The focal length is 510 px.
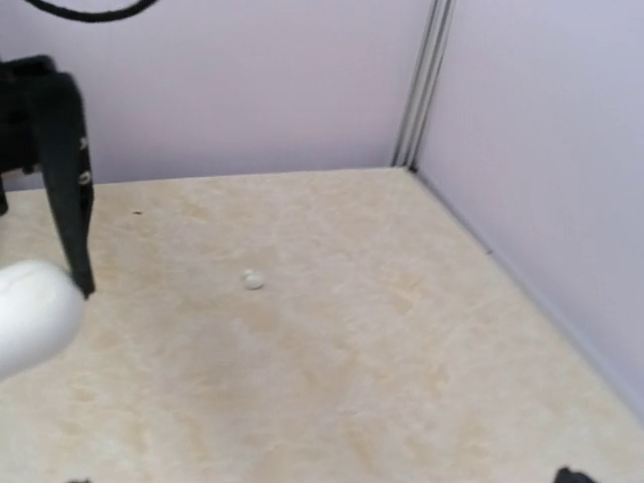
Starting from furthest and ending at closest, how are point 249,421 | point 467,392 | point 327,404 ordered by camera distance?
point 467,392
point 327,404
point 249,421

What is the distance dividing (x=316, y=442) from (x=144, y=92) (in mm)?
552

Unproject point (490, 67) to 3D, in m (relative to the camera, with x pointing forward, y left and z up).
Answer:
(0.757, -0.272, 0.272)

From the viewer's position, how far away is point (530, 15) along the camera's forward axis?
0.664 metres

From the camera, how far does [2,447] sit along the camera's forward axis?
0.382 meters

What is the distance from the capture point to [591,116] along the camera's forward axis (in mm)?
597

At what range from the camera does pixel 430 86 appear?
2.922 ft

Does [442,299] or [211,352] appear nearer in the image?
[211,352]

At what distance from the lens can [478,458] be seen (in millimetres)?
458

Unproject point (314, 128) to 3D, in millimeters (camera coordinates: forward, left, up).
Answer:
(880, 4, 197)

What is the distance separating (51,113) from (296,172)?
680 mm

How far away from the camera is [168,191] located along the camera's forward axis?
746mm

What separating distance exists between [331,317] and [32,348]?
0.450m

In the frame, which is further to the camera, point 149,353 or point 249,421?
point 149,353

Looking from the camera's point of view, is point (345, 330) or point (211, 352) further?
point (345, 330)

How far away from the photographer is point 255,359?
0.517 metres

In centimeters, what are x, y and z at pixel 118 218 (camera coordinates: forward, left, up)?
(67.2, 27.0, 3.1)

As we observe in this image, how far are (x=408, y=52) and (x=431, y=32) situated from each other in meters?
0.053

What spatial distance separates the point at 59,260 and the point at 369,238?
41.5 centimetres

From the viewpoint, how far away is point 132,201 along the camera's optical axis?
711mm

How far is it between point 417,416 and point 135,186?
0.518 metres

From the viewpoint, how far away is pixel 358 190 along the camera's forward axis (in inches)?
33.02

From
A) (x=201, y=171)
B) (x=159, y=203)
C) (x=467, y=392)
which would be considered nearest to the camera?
(x=467, y=392)
